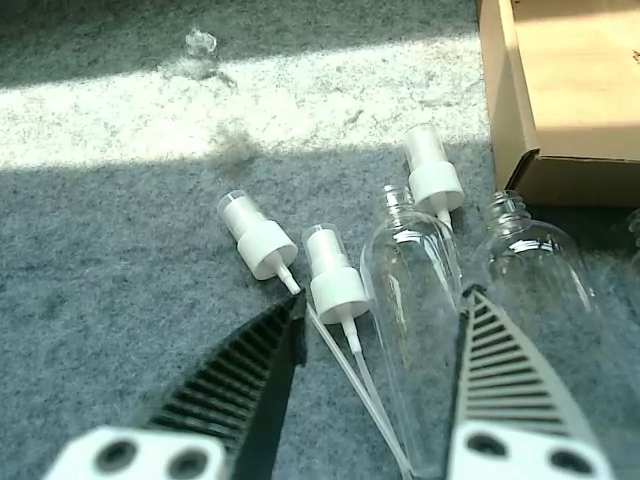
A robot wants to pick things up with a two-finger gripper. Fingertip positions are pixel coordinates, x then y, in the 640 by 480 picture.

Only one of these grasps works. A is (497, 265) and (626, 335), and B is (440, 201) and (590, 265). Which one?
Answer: B

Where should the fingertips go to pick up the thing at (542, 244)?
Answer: [[453, 211], [567, 277]]

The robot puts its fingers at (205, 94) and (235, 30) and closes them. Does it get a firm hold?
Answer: Yes

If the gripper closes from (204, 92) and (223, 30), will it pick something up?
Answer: Yes

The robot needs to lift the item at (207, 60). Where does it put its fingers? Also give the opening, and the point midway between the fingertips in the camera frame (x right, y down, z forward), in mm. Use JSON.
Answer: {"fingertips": [[182, 95], [209, 23]], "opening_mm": 57, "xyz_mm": [-71, -106, 265]}

